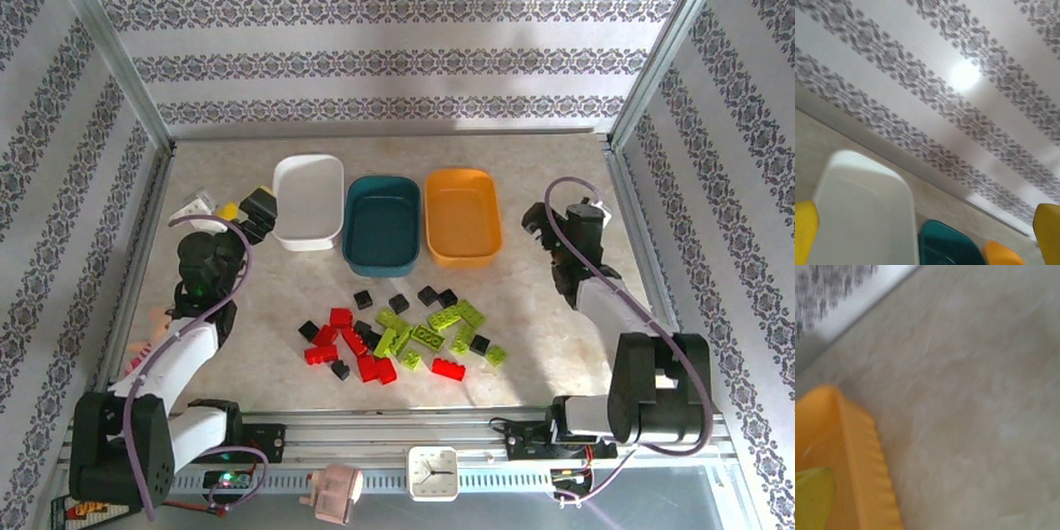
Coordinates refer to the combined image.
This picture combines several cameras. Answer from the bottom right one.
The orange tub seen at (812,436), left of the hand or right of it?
left
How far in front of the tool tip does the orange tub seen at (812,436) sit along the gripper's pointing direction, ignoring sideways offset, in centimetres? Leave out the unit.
18.9
